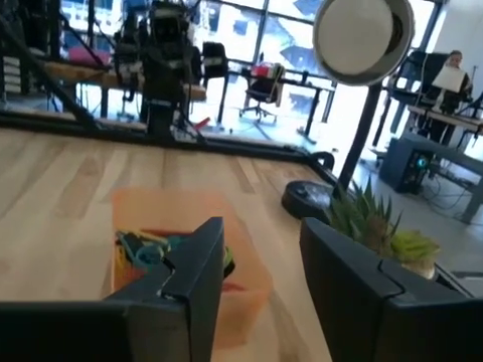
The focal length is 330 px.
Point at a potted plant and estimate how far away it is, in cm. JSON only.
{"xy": [359, 214], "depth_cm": 35.4}
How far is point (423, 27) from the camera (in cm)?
430.9
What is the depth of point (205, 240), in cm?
8.4
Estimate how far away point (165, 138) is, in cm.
73.5
